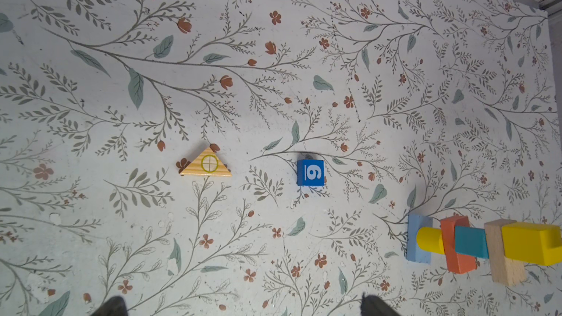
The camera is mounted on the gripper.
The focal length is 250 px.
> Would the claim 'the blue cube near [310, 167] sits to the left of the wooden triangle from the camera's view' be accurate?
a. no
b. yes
a
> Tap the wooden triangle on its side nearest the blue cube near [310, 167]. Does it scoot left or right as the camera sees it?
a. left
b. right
a
